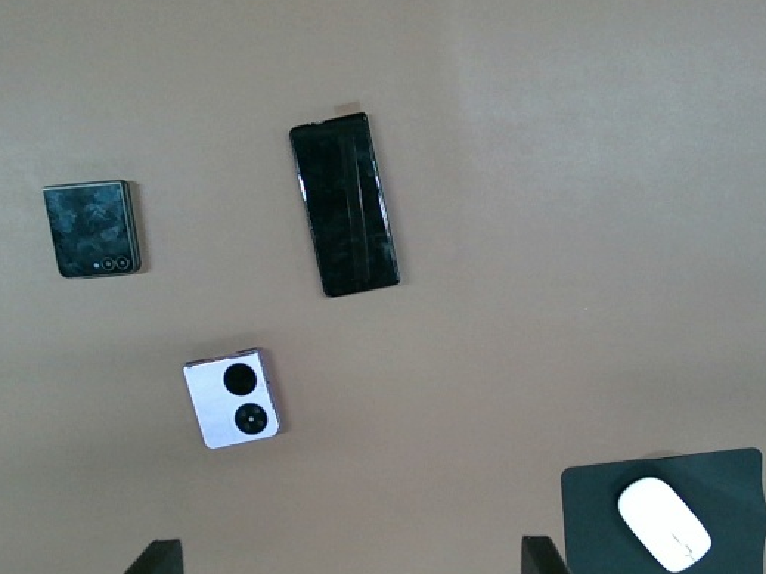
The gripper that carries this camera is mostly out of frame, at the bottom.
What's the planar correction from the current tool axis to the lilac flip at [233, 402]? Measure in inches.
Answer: It's 5.5 inches left and 1.5 inches down.
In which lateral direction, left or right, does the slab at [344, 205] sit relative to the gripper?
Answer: Easy: left.
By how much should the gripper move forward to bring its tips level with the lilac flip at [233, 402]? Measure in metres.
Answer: 0.379 metres forward.
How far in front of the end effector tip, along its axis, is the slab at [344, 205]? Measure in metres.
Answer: 0.367 metres in the pointing direction.
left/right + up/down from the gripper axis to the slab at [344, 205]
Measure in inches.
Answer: Move 1.3 inches left and 5.7 inches up.
